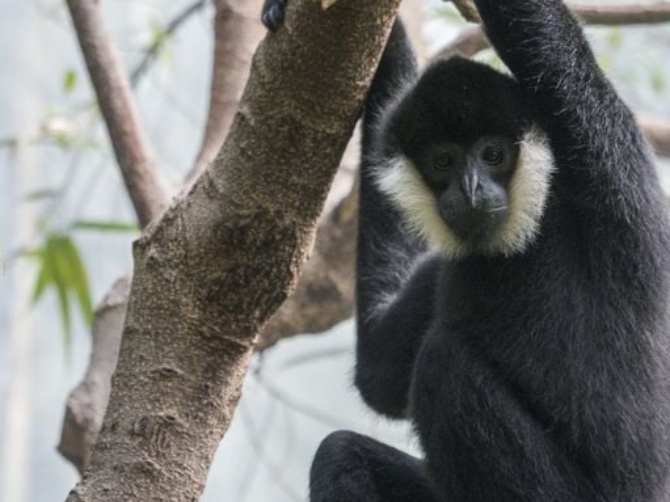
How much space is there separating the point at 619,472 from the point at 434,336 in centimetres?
69

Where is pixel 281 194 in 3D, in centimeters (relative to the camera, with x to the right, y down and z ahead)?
(-14, -14, 558)

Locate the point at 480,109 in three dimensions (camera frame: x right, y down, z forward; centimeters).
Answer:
(42, -41, 636)

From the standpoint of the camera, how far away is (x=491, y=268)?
6.64 meters

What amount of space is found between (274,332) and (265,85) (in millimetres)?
4317

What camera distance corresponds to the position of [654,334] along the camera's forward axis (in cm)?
645

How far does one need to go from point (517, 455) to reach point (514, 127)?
96 centimetres

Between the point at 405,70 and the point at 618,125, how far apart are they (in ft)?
4.02

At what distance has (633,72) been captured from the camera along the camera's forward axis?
21.1 meters

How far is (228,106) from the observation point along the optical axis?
8852mm

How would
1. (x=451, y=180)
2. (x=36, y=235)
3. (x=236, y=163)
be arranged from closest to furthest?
(x=236, y=163) < (x=451, y=180) < (x=36, y=235)

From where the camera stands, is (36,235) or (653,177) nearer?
(653,177)

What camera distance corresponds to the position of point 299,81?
17.6ft

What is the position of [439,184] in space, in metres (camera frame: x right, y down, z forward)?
(0.32, -0.21, 6.71)

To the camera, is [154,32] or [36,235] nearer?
[154,32]

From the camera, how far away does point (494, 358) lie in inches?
253

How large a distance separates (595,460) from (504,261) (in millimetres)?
694

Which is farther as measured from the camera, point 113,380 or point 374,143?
point 374,143

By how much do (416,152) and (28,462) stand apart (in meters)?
15.9

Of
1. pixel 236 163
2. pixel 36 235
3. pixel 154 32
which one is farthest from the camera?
pixel 36 235

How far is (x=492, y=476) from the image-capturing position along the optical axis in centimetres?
613

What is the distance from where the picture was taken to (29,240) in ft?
69.1

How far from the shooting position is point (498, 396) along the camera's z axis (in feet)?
20.4
